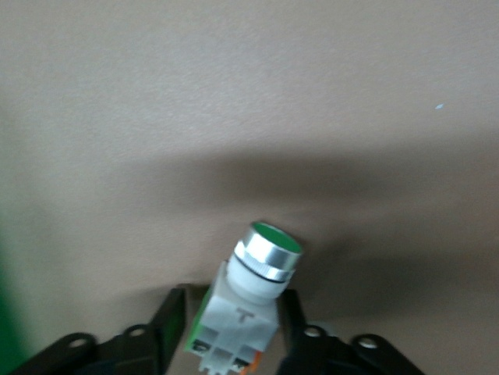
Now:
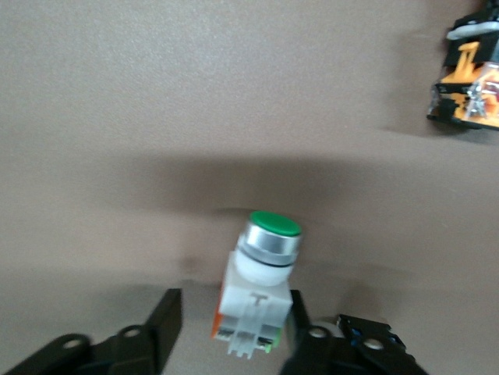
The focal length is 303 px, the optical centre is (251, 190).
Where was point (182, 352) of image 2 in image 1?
out of view
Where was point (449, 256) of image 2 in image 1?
out of view
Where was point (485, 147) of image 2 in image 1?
out of view
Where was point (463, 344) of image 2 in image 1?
out of view
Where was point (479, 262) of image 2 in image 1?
out of view
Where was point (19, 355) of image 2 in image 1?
out of view
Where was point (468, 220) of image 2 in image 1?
out of view
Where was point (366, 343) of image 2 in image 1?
on the gripper
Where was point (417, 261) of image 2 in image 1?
out of view
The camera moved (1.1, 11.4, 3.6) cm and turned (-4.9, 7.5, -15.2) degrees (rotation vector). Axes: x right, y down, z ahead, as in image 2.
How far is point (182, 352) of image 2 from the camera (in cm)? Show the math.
Match in image 1: out of view, so can't triangulate
Depth by eye ≈ 17.8 cm
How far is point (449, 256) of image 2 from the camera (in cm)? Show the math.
Match in image 1: out of view, so can't triangulate
Depth by eye ≈ 16.6 cm
